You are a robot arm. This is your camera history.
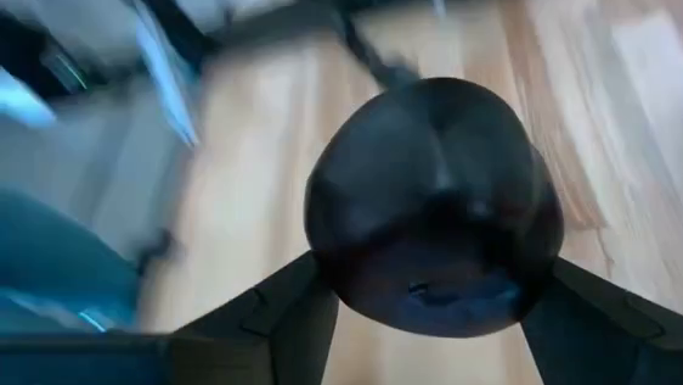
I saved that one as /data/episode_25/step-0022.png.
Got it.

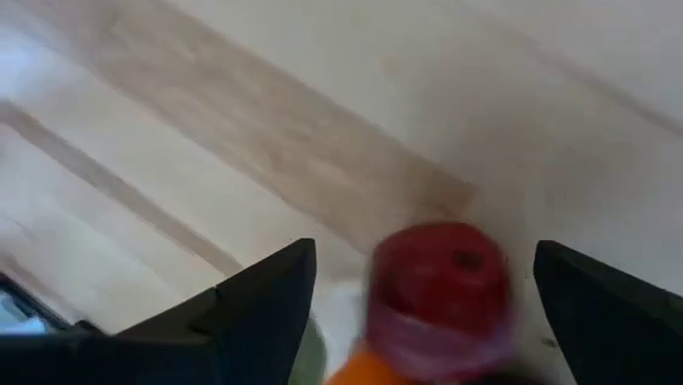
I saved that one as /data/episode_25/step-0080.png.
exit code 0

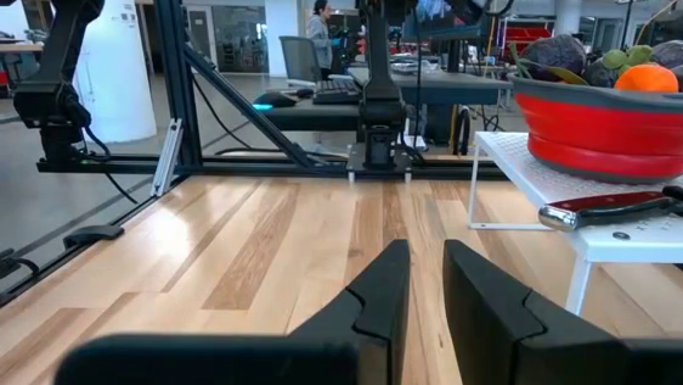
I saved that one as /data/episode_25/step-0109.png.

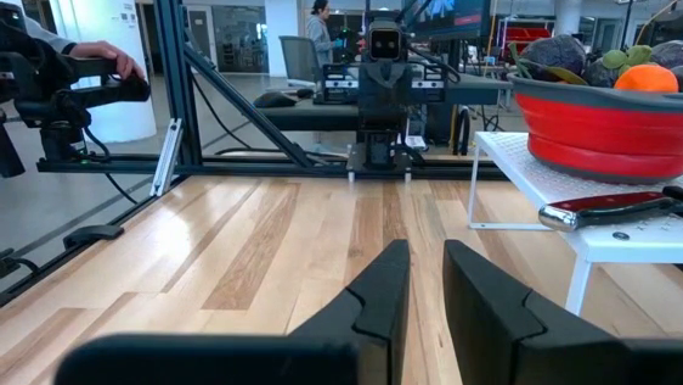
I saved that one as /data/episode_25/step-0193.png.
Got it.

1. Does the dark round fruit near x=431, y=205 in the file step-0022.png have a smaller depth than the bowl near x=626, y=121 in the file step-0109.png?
Yes
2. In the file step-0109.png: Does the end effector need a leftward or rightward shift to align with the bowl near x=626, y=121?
Right
